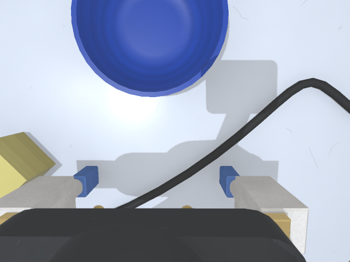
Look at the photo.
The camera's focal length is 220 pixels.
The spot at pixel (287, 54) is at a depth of 15.2 centimeters.
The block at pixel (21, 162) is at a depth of 14.2 centimeters.
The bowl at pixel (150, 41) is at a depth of 14.8 centimeters.
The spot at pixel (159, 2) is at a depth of 14.4 centimeters.
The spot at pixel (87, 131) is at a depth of 16.3 centimeters.
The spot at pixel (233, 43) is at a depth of 15.1 centimeters.
